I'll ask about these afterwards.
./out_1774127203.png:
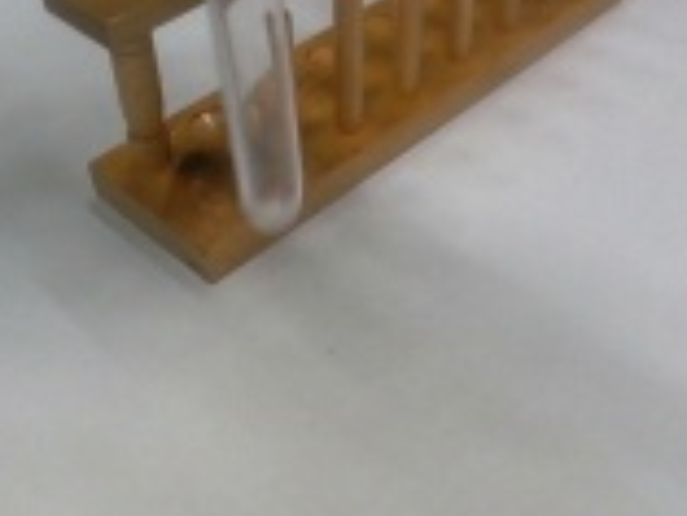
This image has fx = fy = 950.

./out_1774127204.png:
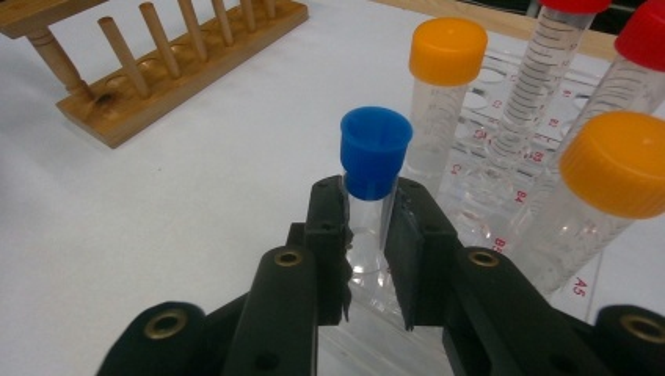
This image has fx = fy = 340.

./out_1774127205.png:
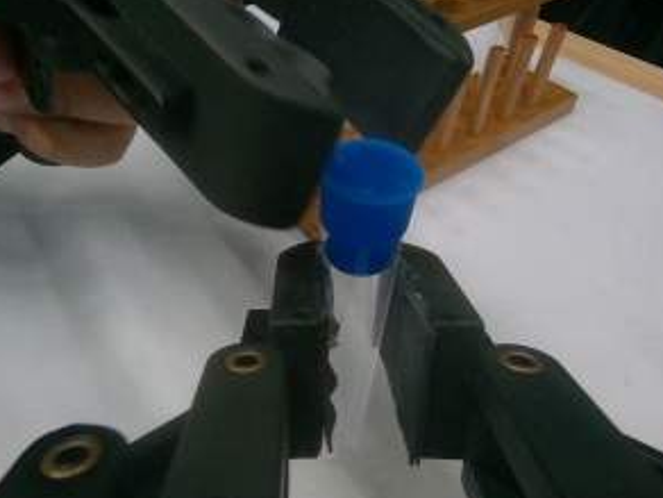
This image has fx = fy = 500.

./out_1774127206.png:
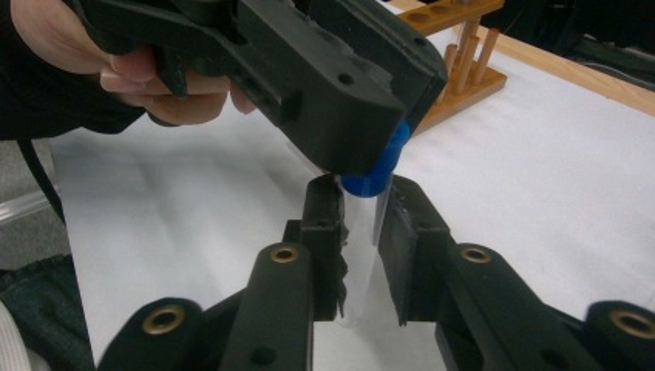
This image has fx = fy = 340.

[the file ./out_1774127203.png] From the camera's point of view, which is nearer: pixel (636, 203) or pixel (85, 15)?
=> Pixel (85, 15)
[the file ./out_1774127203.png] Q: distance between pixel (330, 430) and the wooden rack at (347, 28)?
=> Roughly 128 mm
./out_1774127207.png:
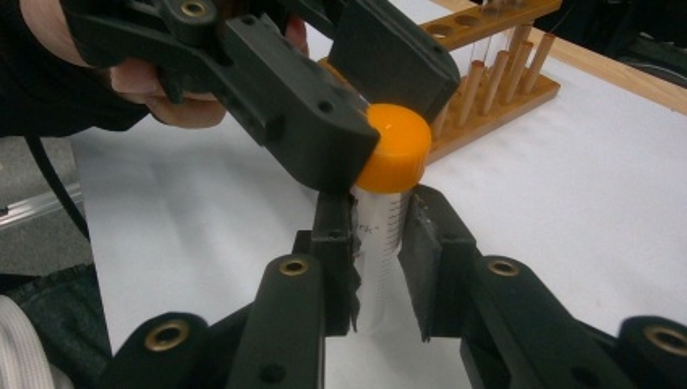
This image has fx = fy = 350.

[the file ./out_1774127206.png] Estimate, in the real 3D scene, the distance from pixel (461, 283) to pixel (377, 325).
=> Roughly 150 mm
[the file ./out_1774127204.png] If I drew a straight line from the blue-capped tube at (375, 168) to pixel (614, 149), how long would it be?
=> Roughly 47 mm
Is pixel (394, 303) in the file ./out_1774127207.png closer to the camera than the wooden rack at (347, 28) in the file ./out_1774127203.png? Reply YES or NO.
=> YES
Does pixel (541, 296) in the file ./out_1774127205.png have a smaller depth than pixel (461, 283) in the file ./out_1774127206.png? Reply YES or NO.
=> NO
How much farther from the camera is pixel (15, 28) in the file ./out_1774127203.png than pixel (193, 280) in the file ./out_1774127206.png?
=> 211 mm
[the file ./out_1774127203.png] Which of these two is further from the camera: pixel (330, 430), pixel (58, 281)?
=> Pixel (58, 281)
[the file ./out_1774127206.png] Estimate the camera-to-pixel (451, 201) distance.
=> Roughly 262 mm
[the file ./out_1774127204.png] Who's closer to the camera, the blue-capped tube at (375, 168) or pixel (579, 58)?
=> The blue-capped tube at (375, 168)
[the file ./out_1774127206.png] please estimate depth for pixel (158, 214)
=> Roughly 258 mm
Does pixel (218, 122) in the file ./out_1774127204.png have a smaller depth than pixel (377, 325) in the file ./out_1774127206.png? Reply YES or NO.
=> NO
